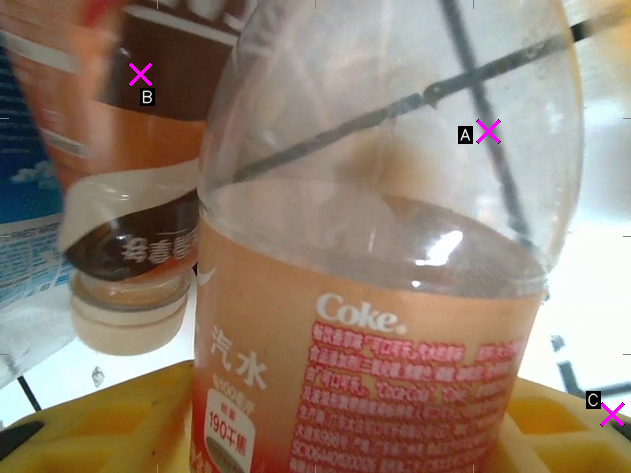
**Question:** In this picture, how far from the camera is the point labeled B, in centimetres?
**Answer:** Roughly 7.2cm from the viewpoint.

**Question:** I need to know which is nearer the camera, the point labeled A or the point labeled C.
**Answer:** Going with the point labeled C.

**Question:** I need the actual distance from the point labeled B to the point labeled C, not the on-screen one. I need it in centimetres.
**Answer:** I'd say 10.4cm.

